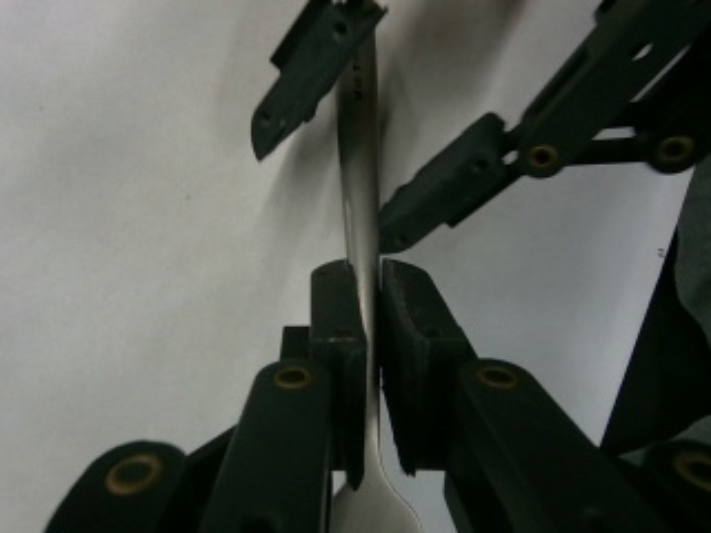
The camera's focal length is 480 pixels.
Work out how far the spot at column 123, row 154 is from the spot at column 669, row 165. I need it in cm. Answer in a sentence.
The distance is about 13.2 cm.
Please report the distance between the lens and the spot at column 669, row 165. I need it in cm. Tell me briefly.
Around 9.7 cm.
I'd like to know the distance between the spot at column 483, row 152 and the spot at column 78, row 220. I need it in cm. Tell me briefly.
10.7 cm
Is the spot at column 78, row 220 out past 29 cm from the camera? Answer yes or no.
No.
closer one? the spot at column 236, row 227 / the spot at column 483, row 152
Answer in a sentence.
That would be the spot at column 483, row 152.
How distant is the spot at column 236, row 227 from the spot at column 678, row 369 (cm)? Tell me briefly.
Looks like 20.2 cm.
